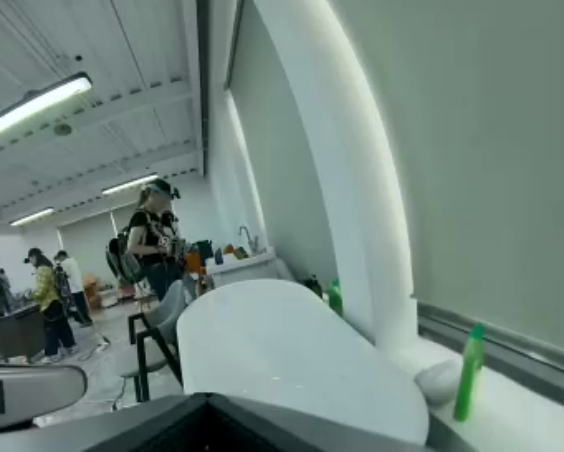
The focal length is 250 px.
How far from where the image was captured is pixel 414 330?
0.869m

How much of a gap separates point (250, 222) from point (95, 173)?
3027 mm

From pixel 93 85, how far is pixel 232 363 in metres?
2.730

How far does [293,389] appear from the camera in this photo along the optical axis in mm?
1075

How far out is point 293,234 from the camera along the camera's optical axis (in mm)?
1798

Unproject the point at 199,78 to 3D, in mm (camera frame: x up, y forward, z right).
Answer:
(1537, 2369, -749)

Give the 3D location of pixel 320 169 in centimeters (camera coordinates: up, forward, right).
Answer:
(21.0, 97.9, 14.4)

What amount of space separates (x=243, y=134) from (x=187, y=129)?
1566mm

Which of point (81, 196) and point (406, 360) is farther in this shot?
point (81, 196)

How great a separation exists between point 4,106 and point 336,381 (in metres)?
3.358

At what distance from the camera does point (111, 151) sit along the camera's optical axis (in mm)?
3129

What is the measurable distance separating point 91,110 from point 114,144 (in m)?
0.906

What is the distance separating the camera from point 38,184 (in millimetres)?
2842

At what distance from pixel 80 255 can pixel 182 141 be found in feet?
8.879

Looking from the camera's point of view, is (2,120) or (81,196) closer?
(2,120)

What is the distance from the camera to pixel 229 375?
1106mm

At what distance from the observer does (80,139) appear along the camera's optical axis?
97.87 inches

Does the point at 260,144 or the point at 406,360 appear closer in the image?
the point at 406,360

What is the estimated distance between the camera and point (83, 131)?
88.99 inches

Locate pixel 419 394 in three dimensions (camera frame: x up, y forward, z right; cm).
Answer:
(-37.1, 50.7, 35.1)

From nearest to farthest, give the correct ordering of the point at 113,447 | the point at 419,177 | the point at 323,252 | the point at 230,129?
the point at 113,447, the point at 419,177, the point at 323,252, the point at 230,129

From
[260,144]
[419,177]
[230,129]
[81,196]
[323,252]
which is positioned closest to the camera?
[419,177]

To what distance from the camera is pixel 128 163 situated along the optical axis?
3548 millimetres
